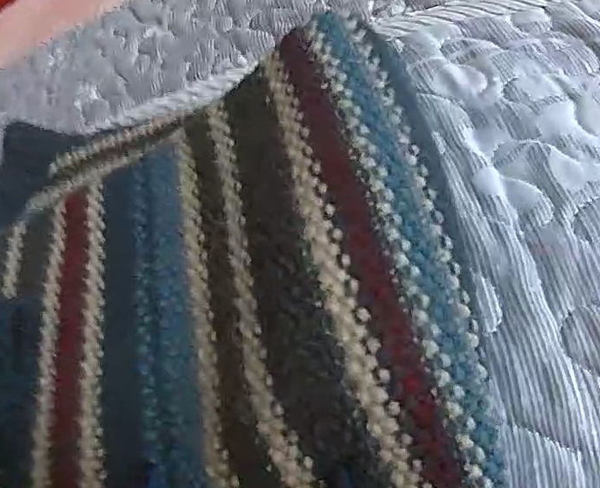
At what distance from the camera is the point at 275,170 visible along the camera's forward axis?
0.153m

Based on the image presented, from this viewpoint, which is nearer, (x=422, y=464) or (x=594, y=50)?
(x=422, y=464)

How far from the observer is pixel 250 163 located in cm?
16.1

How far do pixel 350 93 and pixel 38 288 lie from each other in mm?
133

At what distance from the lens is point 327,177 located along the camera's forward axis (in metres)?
0.142

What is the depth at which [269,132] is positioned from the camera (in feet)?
0.526

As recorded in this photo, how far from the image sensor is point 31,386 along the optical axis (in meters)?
0.162

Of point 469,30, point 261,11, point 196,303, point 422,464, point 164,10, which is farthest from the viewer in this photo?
point 164,10

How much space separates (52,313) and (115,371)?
1.73 inches

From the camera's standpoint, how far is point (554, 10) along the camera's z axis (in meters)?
0.194

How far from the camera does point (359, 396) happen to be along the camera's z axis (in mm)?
112

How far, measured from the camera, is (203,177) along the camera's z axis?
0.174m

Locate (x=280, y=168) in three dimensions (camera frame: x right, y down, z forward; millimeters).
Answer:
(-5, -22, 153)

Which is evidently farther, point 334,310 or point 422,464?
point 334,310

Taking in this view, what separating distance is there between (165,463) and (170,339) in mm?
37

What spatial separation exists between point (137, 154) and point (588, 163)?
16.7 centimetres

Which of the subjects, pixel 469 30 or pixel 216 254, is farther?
pixel 469 30

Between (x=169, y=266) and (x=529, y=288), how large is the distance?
107 millimetres

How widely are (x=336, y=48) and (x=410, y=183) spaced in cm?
5.4

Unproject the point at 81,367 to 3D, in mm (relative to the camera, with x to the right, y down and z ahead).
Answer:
(-70, 38, 158)

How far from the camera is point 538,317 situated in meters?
0.129

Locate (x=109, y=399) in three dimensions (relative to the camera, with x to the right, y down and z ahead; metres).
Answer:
(-0.057, 0.045, 0.147)

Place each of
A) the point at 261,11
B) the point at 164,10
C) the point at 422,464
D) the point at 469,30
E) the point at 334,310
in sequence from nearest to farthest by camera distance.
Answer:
the point at 422,464, the point at 334,310, the point at 469,30, the point at 261,11, the point at 164,10
